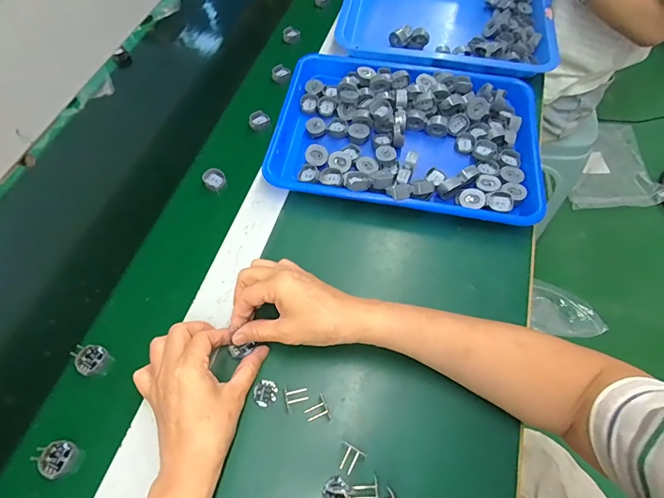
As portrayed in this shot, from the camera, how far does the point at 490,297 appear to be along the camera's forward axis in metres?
0.440

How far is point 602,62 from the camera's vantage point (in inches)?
28.74

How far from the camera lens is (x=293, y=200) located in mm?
478

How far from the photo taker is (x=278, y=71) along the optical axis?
0.601 m

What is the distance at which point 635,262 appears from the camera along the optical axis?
127.7cm

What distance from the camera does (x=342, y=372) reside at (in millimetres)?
380

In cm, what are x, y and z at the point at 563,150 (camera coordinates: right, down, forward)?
(52.5, -22.5, 91.3)

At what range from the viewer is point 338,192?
0.466 metres

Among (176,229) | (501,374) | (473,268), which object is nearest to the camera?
(501,374)

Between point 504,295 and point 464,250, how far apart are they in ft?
0.214

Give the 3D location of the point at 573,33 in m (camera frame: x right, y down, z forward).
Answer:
(0.425, -0.379, 0.707)

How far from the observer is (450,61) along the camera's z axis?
1.899 feet

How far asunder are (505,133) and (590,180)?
1.112 metres

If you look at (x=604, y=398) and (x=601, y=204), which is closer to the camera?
(x=604, y=398)

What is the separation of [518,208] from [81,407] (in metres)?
0.521

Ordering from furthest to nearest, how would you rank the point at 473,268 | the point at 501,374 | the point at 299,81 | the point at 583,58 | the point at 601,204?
the point at 601,204 → the point at 583,58 → the point at 299,81 → the point at 473,268 → the point at 501,374

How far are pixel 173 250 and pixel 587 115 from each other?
88.0 cm

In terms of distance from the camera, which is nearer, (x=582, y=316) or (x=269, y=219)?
(x=269, y=219)

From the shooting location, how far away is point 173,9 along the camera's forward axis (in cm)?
83.3

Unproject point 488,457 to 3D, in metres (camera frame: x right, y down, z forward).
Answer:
(0.139, 0.186, 0.360)

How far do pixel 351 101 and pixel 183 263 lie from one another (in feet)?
1.003

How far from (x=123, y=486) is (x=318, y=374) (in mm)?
190
